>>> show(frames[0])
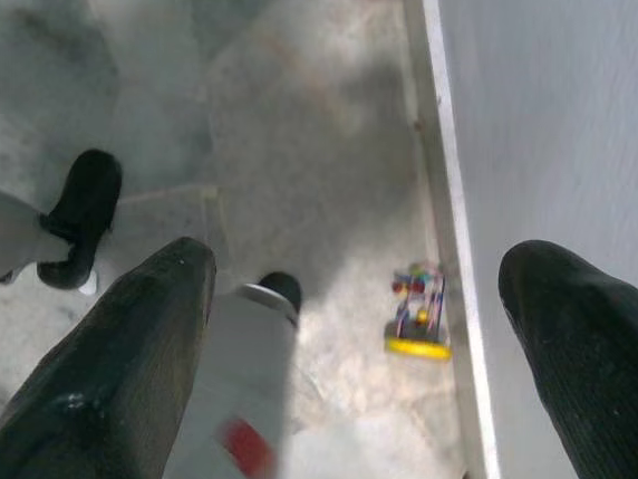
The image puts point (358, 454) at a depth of 26 inches.
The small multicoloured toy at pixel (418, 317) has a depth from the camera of 25 inches.
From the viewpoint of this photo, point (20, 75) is 24 inches away.
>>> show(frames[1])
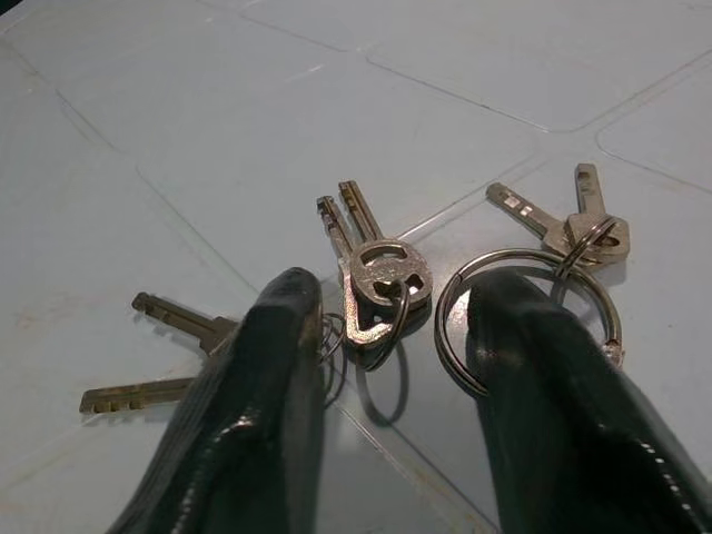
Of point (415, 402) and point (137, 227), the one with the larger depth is point (137, 227).
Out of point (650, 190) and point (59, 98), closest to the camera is point (650, 190).
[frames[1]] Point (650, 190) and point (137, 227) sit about 6 inches from each other.
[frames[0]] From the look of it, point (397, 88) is 25 inches from the camera.
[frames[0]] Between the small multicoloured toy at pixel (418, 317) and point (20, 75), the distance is 25 inches.
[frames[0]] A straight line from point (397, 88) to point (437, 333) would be 14 inches long.
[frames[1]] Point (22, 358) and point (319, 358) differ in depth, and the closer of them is point (319, 358).
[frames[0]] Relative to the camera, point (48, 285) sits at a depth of 24 inches.
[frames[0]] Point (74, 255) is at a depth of 23 inches.
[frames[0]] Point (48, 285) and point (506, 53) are 24 inches apart.
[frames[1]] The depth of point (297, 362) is 3 inches.
